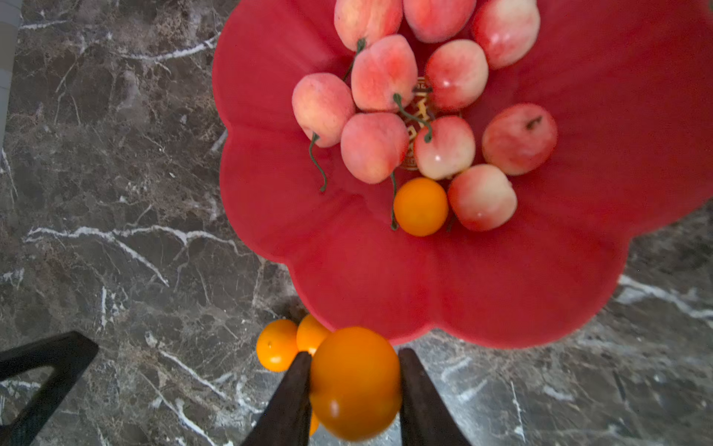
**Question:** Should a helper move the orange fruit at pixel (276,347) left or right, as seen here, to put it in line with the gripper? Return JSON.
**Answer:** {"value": "right"}

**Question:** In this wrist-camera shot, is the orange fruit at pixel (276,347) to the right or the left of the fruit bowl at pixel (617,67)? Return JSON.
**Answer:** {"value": "left"}

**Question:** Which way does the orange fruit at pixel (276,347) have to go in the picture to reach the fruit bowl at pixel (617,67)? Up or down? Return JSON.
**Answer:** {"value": "up"}

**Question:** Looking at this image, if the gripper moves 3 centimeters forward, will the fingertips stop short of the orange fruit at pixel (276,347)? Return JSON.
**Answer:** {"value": true}

